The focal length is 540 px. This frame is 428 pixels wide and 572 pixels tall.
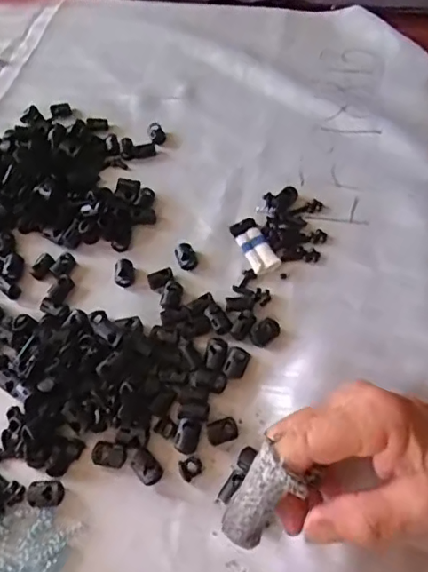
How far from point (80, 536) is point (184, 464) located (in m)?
0.070

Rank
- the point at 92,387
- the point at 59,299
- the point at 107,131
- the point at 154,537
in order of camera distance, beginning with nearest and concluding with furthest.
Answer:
the point at 154,537 < the point at 92,387 < the point at 59,299 < the point at 107,131

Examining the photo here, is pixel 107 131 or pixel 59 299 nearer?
pixel 59 299

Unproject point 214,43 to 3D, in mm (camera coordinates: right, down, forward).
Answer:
(0, -240, 513)

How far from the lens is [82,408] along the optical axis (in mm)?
343

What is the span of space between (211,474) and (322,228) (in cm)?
19.3

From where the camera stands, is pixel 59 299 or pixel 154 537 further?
pixel 59 299

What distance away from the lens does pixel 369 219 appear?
40.5 cm

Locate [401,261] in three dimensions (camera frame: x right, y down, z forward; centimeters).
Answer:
(13.2, -1.8, 38.3)

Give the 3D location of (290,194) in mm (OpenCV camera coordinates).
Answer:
(60, -72, 418)

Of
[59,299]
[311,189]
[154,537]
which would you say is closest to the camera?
[154,537]

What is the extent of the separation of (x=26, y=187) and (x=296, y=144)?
8.87 inches

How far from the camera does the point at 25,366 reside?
35.8cm

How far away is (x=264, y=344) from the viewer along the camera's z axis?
0.363 m

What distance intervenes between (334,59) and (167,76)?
158 mm

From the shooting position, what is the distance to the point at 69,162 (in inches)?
17.42

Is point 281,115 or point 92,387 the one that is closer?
point 92,387

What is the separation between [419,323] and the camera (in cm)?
35.9

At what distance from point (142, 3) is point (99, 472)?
0.481 meters

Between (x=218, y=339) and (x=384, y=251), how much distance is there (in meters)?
0.137

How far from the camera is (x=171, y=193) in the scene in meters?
0.441

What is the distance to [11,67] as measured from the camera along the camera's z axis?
1.734 feet

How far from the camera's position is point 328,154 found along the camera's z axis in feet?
1.452
